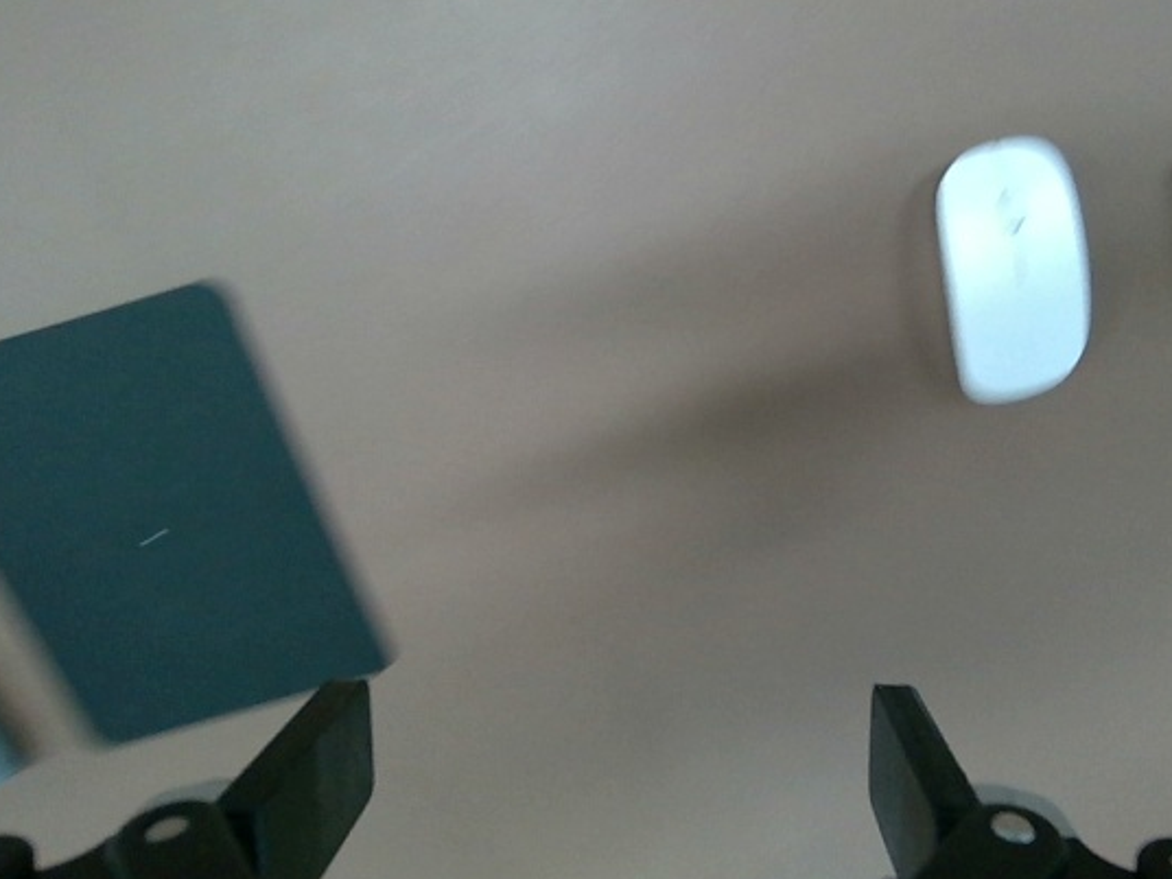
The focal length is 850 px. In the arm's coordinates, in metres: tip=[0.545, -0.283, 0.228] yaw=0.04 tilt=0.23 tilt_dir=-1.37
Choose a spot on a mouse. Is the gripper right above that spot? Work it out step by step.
Mouse: at (1011, 232)
Spot straight below the gripper: (632, 362)
Gap right in the image ≈ 0.165 m
Gap up in the image ≈ 0.056 m
Image right, in the arm's axes = (cos(yaw), sin(yaw)) = (cos(0.04), sin(0.04)) = (0.999, 0.040)
Image up, in the arm's axes = (-sin(yaw), cos(yaw)) = (-0.040, 0.999)
Move = gap right · image right + gap up · image up = 0.165 · (0.999, 0.040) + 0.056 · (-0.040, 0.999) = (0.163, 0.063) m
New position = tip + move = (0.545, -0.283) + (0.163, 0.063) = (0.708, -0.220) m
Distance to move = √(0.163² + 0.063²) = 0.175 m
Lined up (within 0.02 m)? 0.175 ≥ 0.02, so no
